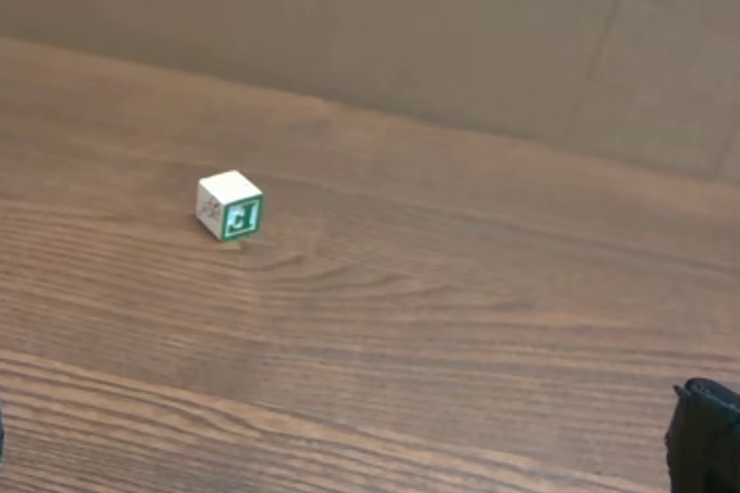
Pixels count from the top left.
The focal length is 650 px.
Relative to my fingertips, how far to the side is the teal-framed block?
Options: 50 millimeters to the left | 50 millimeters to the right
50 millimeters to the left

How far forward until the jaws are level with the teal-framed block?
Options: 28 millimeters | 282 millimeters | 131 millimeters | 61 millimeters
282 millimeters

